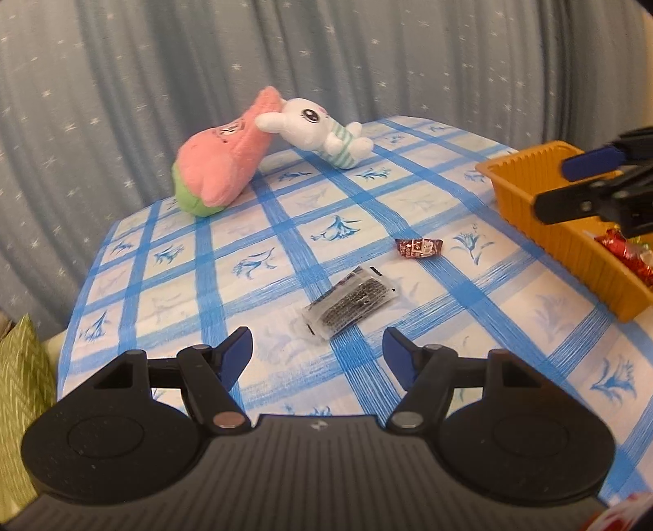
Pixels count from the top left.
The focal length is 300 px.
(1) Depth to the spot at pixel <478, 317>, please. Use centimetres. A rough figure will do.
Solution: 23 centimetres
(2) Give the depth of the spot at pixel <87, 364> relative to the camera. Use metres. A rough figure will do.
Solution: 0.27 metres
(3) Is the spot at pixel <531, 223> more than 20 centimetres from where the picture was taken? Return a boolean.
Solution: true
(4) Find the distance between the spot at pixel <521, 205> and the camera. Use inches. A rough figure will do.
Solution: 10 inches
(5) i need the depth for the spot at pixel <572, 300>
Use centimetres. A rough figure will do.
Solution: 21 centimetres
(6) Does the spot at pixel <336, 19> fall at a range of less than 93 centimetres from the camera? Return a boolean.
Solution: true
